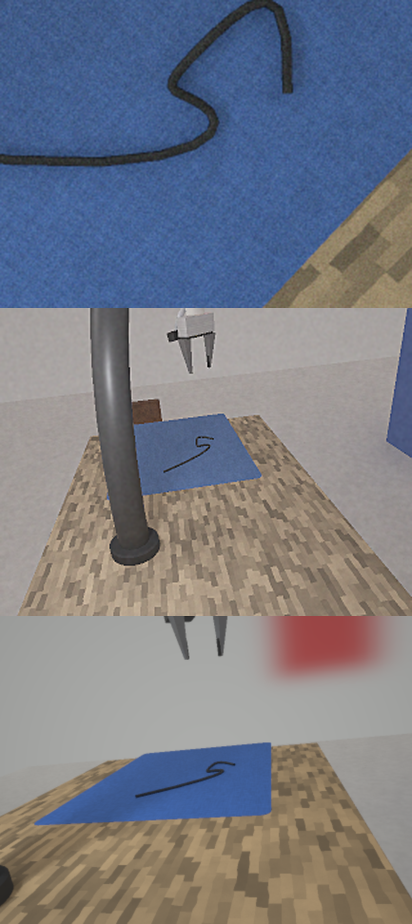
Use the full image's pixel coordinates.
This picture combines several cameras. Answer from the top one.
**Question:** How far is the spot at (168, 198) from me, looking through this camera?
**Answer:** It's roughly 30.9cm from the lens.

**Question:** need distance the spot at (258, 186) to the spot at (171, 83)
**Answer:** 7.8cm or so.

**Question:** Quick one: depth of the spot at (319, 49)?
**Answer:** Close to 29.5cm.

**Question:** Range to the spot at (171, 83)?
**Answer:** Roughly 28.9cm.

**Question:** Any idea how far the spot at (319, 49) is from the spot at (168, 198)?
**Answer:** About 11.9cm apart.

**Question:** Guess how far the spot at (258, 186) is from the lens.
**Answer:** 31.1cm.

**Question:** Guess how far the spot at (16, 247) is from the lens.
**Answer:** Roughly 31.0cm.

